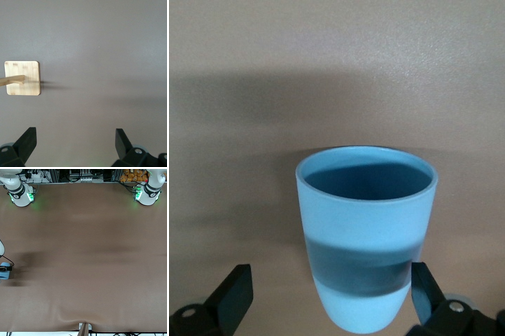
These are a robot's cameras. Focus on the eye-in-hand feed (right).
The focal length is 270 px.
From where the picture was taken, the spot at pixel (306, 24) is about sixteen centimetres away.
The 3D distance between the small light-blue tapered plastic cup seen at (366, 234) and the spot at pixel (206, 240) comes to fourteen centimetres.
The estimated depth of the small light-blue tapered plastic cup seen at (366, 234) from the camera is thirteen centimetres.
distance from the spot at pixel (306, 24) to the spot at pixel (197, 228) is roughly sixteen centimetres
Of the two, the spot at pixel (378, 307) and the spot at pixel (206, 240), the one nearest the camera is the spot at pixel (378, 307).
